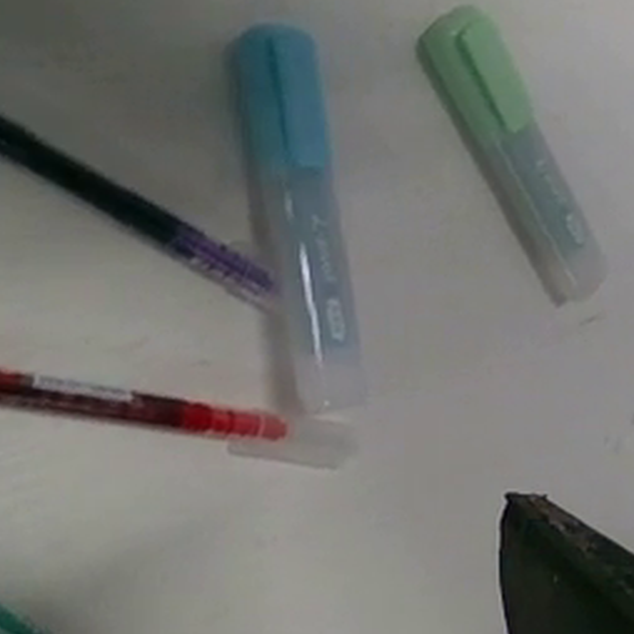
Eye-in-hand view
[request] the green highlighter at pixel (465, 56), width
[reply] To grasp the green highlighter at pixel (465, 56), the gripper must open about 2.4 cm.
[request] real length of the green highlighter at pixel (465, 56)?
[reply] Lengthwise, the green highlighter at pixel (465, 56) comes in at around 12.0 cm.
